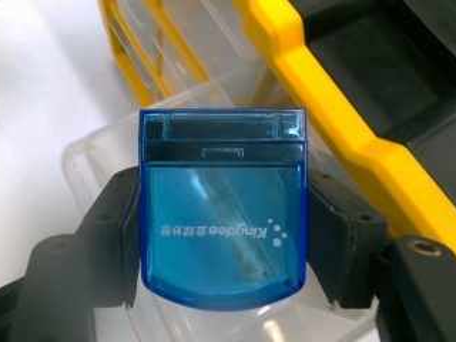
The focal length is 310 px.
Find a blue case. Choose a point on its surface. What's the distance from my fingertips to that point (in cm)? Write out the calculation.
Where the fingertips would meet: pixel (216, 188), depth ≈ 11.2 cm
Blue case: pixel (224, 156), depth ≈ 8.4 cm
Ahead = object depth - fingertip depth = 8.4 - 11.2 = -2.8 cm
Right of the fingertips ≈ 0.0 cm
Down from the fingertips ≈ -1.1 cm
Straight-line distance = √(ahead² + right² + down²) = √((-2.8)² + 0.0² + (-1.1)²) = 3.0 cm
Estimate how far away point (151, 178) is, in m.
0.084
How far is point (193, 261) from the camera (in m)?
0.083
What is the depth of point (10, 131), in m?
0.431
